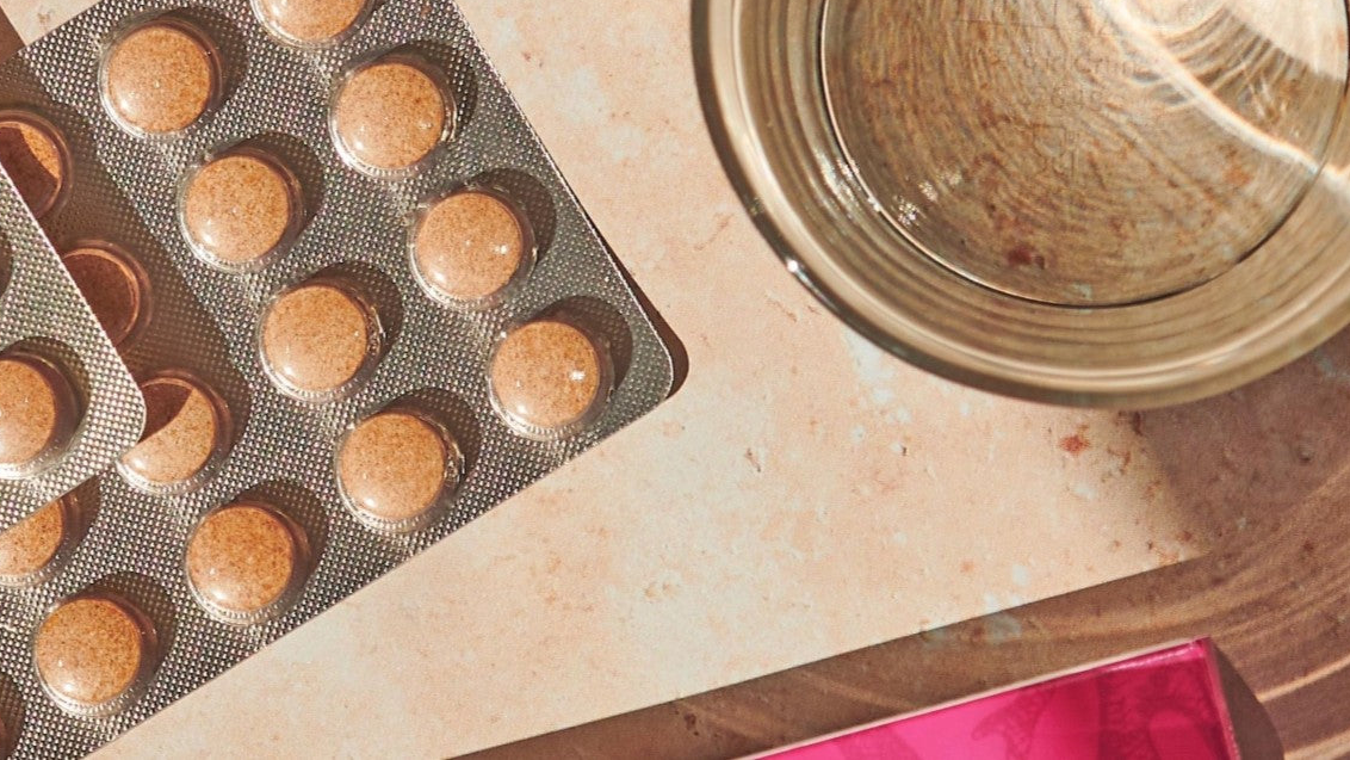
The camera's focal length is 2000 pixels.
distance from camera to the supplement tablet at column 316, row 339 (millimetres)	198
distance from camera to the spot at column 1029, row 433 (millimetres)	202
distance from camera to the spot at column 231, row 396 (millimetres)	202
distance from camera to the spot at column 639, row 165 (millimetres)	201
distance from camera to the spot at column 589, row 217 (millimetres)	201
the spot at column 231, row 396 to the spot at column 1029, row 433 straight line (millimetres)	81
